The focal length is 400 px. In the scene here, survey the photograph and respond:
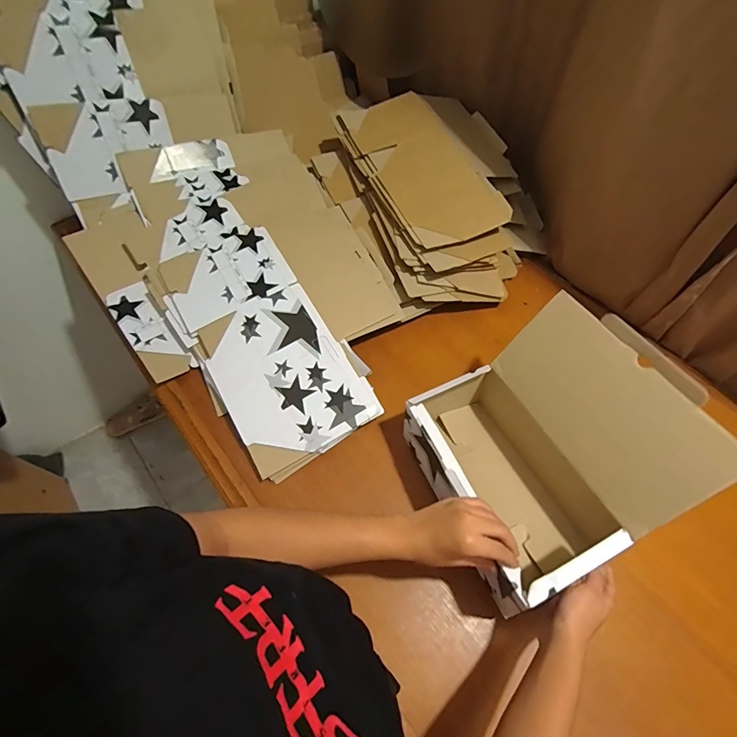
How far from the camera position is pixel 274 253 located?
0.730 metres

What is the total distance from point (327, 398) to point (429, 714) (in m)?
0.415

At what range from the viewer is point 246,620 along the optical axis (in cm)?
21.5

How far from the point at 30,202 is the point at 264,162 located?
0.504 m

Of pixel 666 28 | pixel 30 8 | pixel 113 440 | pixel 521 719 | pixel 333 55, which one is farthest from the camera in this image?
pixel 113 440

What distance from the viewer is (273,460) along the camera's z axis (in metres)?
0.595

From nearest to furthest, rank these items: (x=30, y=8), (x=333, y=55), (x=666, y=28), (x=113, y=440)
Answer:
(x=666, y=28), (x=30, y=8), (x=333, y=55), (x=113, y=440)

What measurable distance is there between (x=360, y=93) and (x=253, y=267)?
2.090ft

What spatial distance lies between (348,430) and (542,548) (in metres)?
0.309

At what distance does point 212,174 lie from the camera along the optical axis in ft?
2.573

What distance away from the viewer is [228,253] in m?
0.726

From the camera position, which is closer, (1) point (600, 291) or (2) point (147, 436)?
(1) point (600, 291)

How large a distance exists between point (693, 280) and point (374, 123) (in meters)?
0.659

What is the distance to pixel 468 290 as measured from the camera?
75.0 cm

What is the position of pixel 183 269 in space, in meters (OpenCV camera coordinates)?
(-0.327, -0.174, 0.707)

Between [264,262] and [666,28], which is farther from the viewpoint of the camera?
[264,262]

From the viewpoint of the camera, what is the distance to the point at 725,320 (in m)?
0.658

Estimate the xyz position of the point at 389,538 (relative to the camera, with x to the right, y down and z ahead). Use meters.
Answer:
(0.022, 0.178, 0.420)

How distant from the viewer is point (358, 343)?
2.339ft

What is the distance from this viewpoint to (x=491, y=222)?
73.4 cm

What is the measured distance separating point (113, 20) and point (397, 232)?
1.827 feet

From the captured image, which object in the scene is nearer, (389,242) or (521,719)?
(521,719)

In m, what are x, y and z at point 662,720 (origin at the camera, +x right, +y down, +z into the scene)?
(0.352, 0.422, 0.480)
